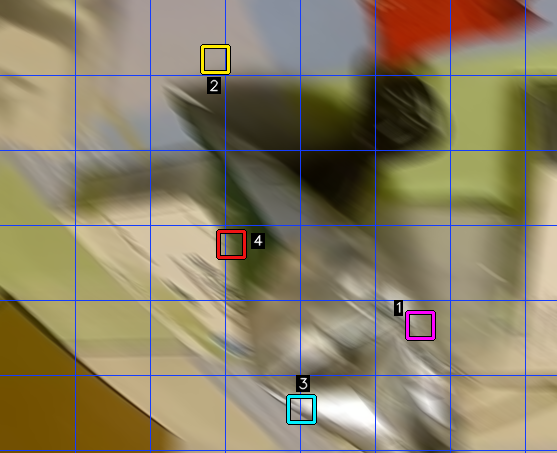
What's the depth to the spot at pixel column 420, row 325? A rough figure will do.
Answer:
Depth: 8 inches.
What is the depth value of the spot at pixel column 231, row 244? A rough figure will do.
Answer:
Close to 8 inches.
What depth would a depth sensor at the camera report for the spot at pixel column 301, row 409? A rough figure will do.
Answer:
9 inches.
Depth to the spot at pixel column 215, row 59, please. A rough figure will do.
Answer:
Somewhere near 8 inches.
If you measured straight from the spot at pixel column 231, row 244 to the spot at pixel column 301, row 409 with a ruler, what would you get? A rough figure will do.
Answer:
Roughly 3 inches.
